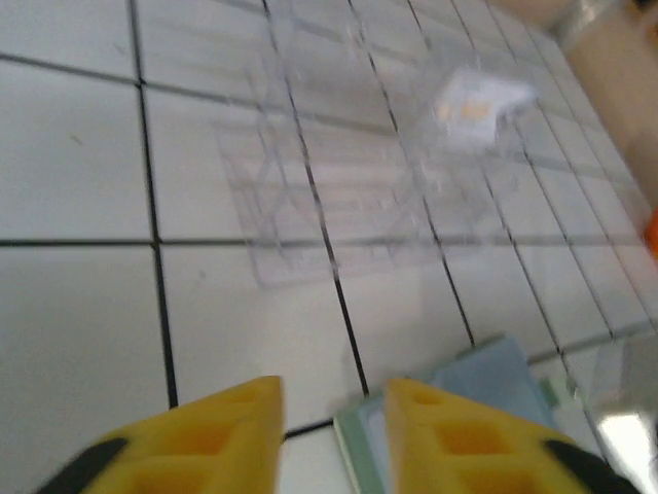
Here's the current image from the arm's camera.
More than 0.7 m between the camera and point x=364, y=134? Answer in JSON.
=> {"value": false}
